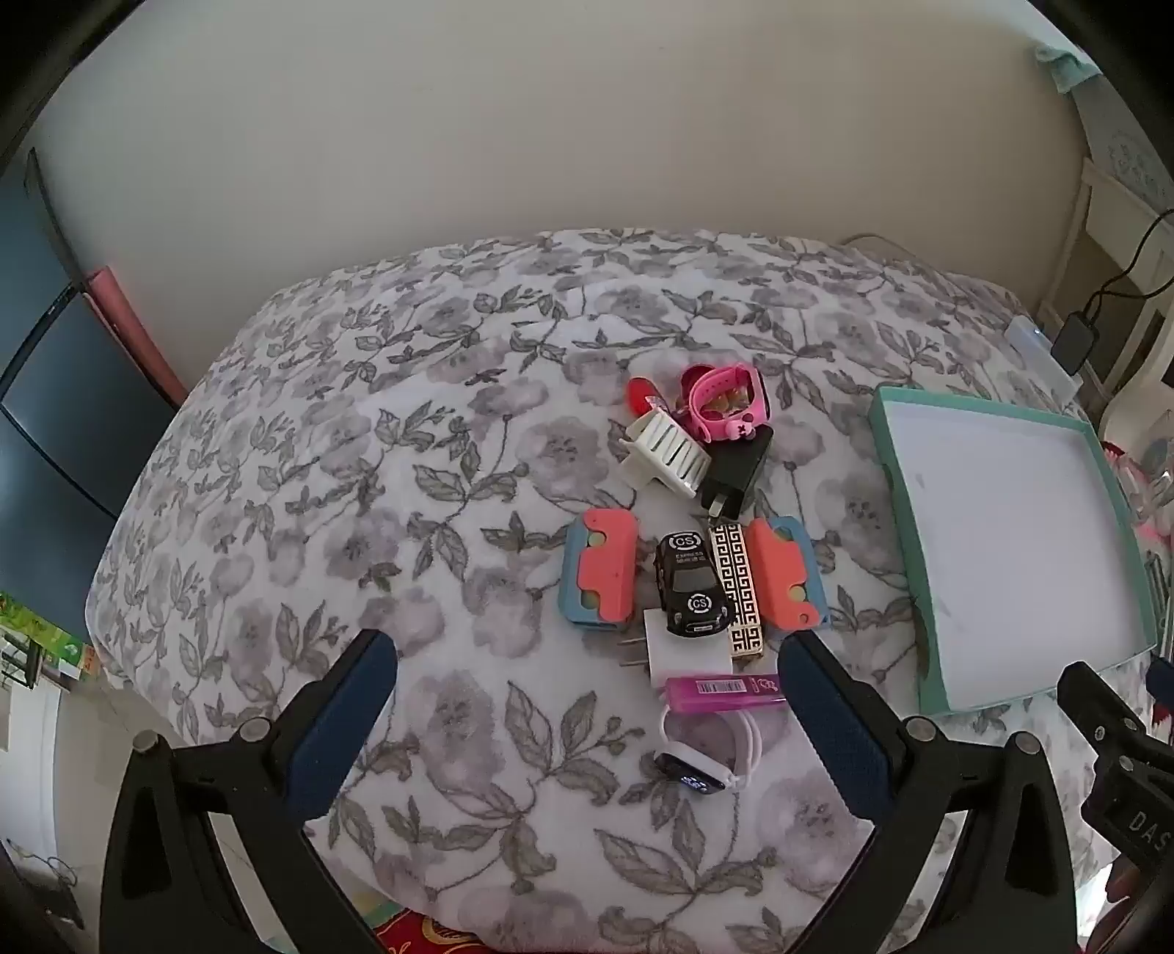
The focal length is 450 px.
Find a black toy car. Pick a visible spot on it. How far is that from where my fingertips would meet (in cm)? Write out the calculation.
Where the fingertips would meet: pixel (584, 621), depth ~ 13.1 cm
Black toy car: pixel (695, 604), depth ~ 20.4 cm
Forward = object depth - fingertip depth = 20.4 - 13.1 = 7.3 cm
Right of the fingertips ~ 5.2 cm
Down from the fingertips ~ 1.2 cm
Straight-line distance = sqrt(forward**2 + right**2 + down**2) = sqrt(7.3**2 + 5.2**2 + 1.2**2) = 9.0 cm
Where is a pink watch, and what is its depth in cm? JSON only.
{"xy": [706, 425], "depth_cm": 25.2}
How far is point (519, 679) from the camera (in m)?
0.239
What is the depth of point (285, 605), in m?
0.285
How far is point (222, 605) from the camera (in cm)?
29.4
